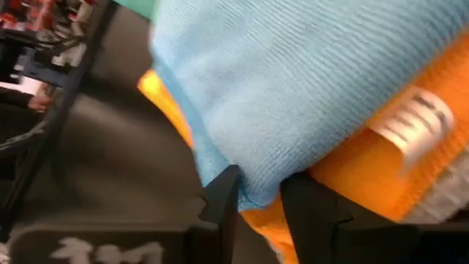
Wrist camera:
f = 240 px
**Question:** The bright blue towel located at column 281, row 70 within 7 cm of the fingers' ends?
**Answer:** Yes

